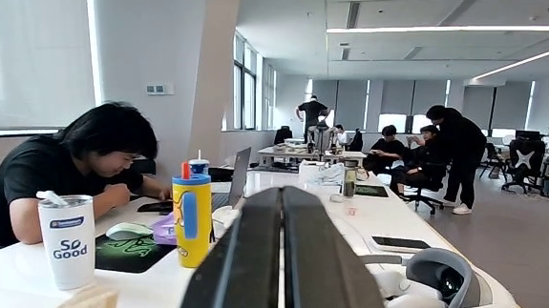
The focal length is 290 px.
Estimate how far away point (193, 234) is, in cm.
62.6
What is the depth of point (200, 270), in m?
0.07
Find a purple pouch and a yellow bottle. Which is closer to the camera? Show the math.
Purple pouch: at (164, 234), depth ≈ 76.2 cm
Yellow bottle: at (191, 192), depth ≈ 61.3 cm
Depths: 61.3 < 76.2
Closer: yellow bottle
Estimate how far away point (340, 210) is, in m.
1.17
